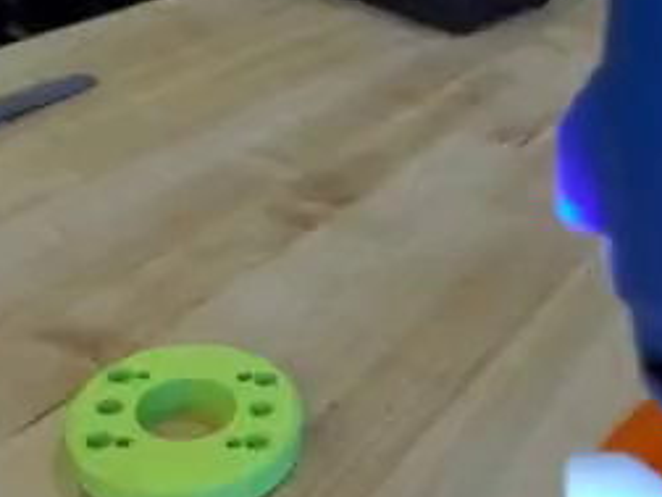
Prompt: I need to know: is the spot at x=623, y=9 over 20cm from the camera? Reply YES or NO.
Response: NO

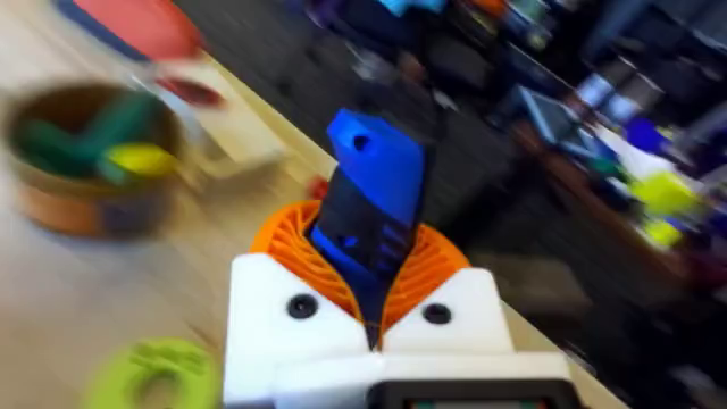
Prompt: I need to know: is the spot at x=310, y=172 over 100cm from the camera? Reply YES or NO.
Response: NO

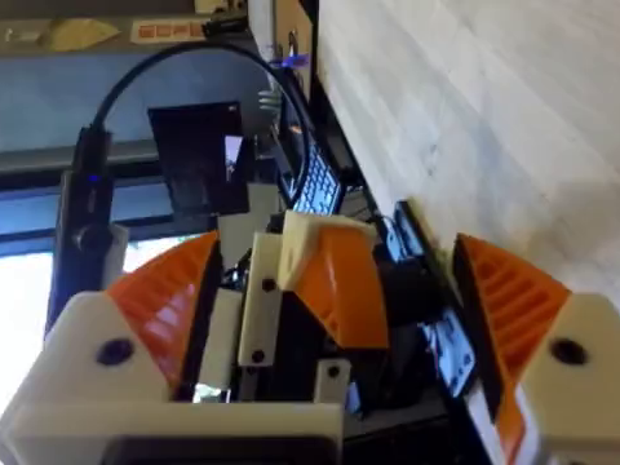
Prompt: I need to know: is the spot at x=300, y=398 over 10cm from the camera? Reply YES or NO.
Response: YES

